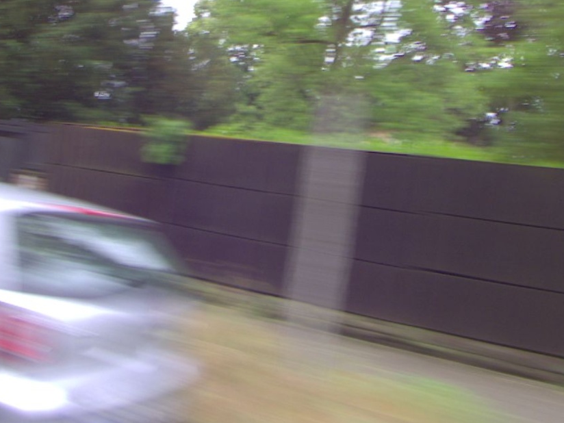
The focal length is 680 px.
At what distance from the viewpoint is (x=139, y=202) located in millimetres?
9468

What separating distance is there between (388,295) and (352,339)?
0.65 meters

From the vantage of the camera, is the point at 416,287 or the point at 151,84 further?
the point at 151,84

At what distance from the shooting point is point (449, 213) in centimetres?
765

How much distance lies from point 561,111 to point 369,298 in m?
2.90

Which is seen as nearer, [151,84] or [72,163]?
[72,163]

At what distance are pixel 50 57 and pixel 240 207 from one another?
4614 millimetres

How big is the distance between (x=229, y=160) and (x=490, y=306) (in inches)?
141

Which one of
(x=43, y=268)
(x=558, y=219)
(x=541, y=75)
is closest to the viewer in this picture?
(x=43, y=268)

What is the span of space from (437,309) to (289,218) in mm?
2027

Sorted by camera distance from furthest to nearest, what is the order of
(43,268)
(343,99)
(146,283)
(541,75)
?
(541,75) > (343,99) > (146,283) > (43,268)

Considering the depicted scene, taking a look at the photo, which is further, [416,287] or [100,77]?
[100,77]

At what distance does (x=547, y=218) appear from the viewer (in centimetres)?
723

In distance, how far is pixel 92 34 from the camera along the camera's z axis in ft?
39.1

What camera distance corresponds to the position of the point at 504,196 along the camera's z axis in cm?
745

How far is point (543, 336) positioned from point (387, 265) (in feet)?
5.64

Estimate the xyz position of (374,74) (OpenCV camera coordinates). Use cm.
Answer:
(315, -461, 2394)

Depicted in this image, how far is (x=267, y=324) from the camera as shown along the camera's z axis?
8090 mm

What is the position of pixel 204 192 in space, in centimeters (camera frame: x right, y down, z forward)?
(-106, -24, 904)

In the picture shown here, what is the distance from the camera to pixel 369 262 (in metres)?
8.04

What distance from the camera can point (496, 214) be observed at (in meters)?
7.44

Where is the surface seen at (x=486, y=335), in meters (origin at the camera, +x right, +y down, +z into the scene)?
(2.14, 1.26, 7.44)

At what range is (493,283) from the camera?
294 inches
